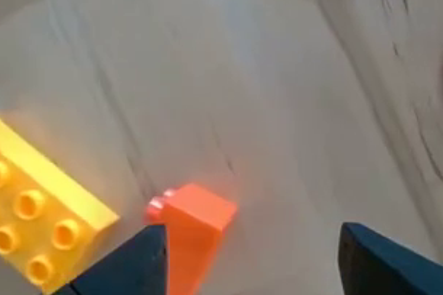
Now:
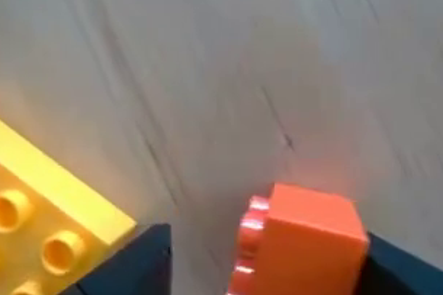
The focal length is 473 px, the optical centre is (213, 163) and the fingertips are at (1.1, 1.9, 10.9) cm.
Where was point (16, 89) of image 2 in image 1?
[36, 115]
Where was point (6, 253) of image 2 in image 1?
[27, 233]
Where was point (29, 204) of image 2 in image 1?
[44, 200]
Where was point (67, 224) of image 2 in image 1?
[69, 214]
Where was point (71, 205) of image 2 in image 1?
[72, 201]
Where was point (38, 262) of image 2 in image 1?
[49, 240]
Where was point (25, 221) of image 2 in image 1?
[40, 212]
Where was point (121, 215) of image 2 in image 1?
[106, 210]
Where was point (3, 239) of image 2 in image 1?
[25, 223]
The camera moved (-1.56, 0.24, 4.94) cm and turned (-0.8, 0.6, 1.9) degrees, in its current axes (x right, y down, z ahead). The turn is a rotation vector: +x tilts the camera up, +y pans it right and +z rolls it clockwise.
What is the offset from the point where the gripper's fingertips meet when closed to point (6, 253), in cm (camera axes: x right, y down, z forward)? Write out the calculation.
Same point in image 1: (27, 233)
Lens distortion: small
Without the rotation = (27, 233) rotated by (0.8, -0.6, -1.9) degrees = (24, 233)
Disparity in y = 233 − 253 = -20 px
Pixels from centre = 233 − 163 = 70 px
Depth = (focal length × move down − pixels from centre × move ahead) ÷ disparity = (473 × 0.24 − 70 × 4.94) ÷ (-20) = (113.52 − 345.8) ÷ (-20) = -232.28 ÷ (-20) = 11.6 cm
Right of the camera = (x − centre x) × depth ÷ focal length = (6 − 213) × 11.6 ÷ 473 = -5.1 cm
Down from the camera = (y − centre y) × depth ÷ focal length = (253 − 163) × 11.6 ÷ 473 = 2.2 cm
Offset = (right, down, depth) − fingertips = (-5.1, 2.2, 11.6) − (1.1, 1.9, 10.9) = (-6.2, 0.3, 0.7) cm
Between the fingers? no
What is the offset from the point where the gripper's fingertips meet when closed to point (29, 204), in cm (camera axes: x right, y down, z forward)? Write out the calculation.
Same point in image 1: (44, 200)
Lens distortion: small
Without the rotation = (44, 200) rotated by (0.8, -0.6, -1.9) degrees = (40, 199)
Disparity in x = 40 − 29 = 11 px
Pixels from centre = 40 − 213 = -173 px
Depth = (focal length × move right − pixels from centre × move ahead) ÷ disparity = (473 × (-1.56) − (-173) × 4.94) ÷ 11 = (-737.88 − (-854.62)) ÷ 11 = 116.74 ÷ 11 = 10.6 cm
Right of the camera = (x − centre x) × depth ÷ focal length = (29 − 213) × 10.6 ÷ 473 = -4.1 cm
Down from the camera = (y − centre y) × depth ÷ focal length = (204 − 163) × 10.6 ÷ 473 = 0.9 cm
Offset = (right, down, depth) − fingertips = (-4.1, 0.9, 10.6) − (1.1, 1.9, 10.9) = (-5.2, -1.0, -0.3) cm
Between the fingers? no
